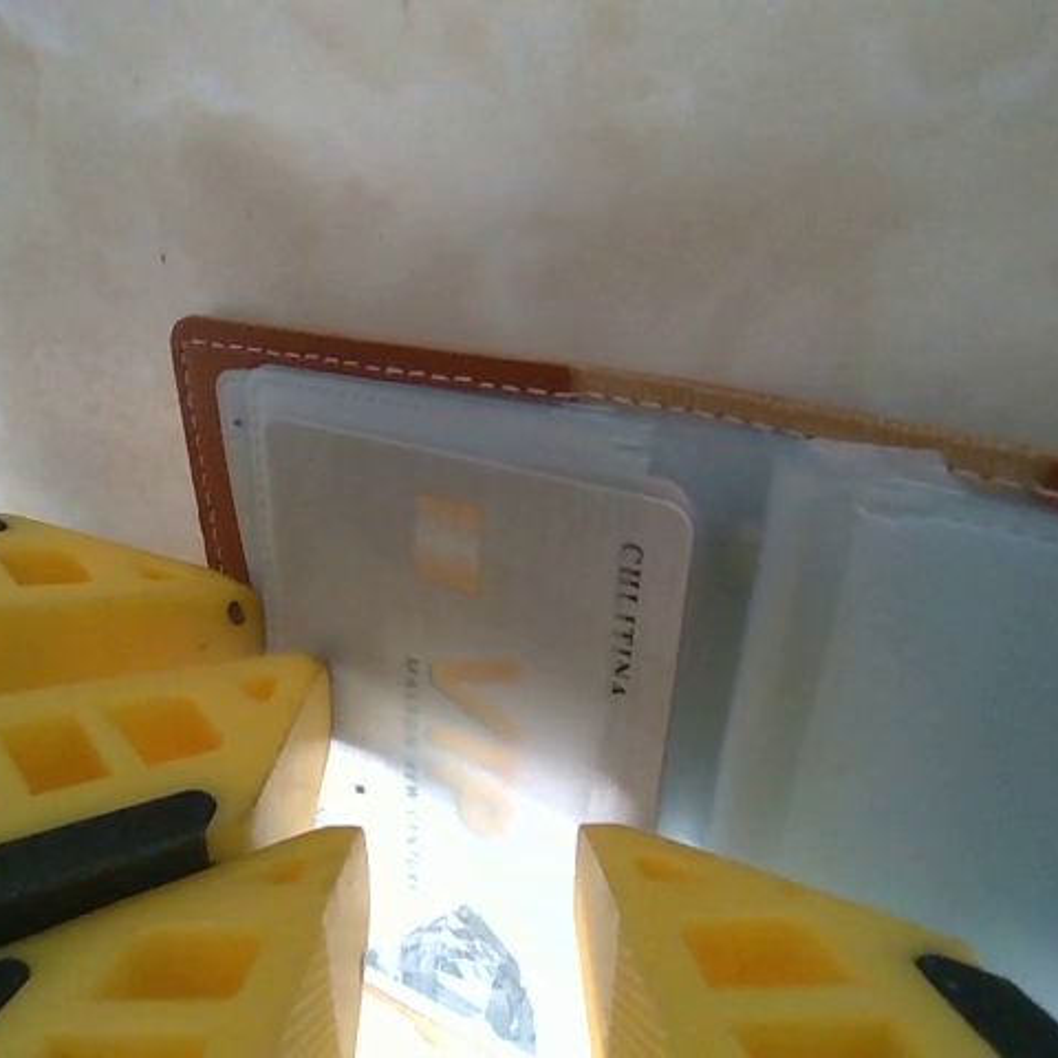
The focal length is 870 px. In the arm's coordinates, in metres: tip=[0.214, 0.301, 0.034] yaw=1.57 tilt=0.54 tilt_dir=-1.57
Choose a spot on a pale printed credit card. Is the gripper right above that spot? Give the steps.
Pale printed credit card: pixel (490, 607)
Where the gripper would land: (548, 766)
Gap right in the image ≈ -0.009 m
Gap up in the image ≈ 0.019 m
Image right, in the arm's axes = (cos(yaw), sin(yaw)) = (cos(1.57), sin(1.57)) = (0.001, 1.000)
Image up, in the arm's axes = (-sin(yaw), cos(yaw)) = (-1.000, 0.001)
Move = gap right × image right + gap up × image up = -0.009 × (0.001, 1.000) + 0.019 × (-1.000, 0.001) = (-0.019, -0.009) m
Target = tip + move = (0.214, 0.301) + (-0.019, -0.009) = (0.195, 0.292) m
Distance to move = √((-0.019)² + (-0.009)²) = 0.021 m
Lined up (within 0.02 m)? 0.021 ≥ 0.02, so no
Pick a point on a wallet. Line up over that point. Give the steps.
Wallet: pixel (847, 651)
Where the gripper would land: (548, 766)
Gap right in the image ≈ 0.030 m
Gap up in the image ≈ 0.023 m
Image right, in the arm's axes = (cos(yaw), sin(yaw)) = (cos(1.57), sin(1.57)) = (0.001, 1.000)
Image up, in the arm's axes = (-sin(yaw), cos(yaw)) = (-1.000, 0.001)
Move = gap right × image right + gap up × image up = 0.030 × (0.001, 1.000) + 0.023 × (-1.000, 0.001) = (-0.023, 0.030) m
Target = tip + move = (0.214, 0.301) + (-0.023, 0.030) = (0.191, 0.331) m
Distance to move = √((-0.023)² + 0.030²) = 0.038 m
Lined up already (within 0.02 m)? 0.038 ≥ 0.02, so no
